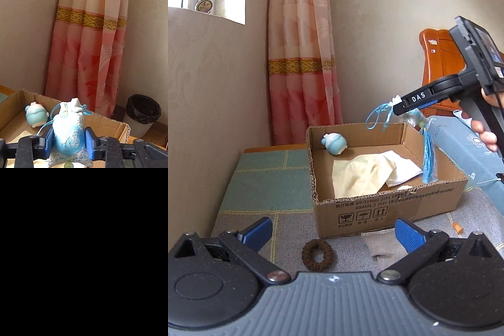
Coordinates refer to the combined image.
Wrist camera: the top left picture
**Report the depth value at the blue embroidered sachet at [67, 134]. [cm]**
around 12.0 cm

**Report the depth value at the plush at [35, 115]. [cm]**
around 31.1 cm

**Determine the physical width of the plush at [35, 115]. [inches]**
around 1.9 in

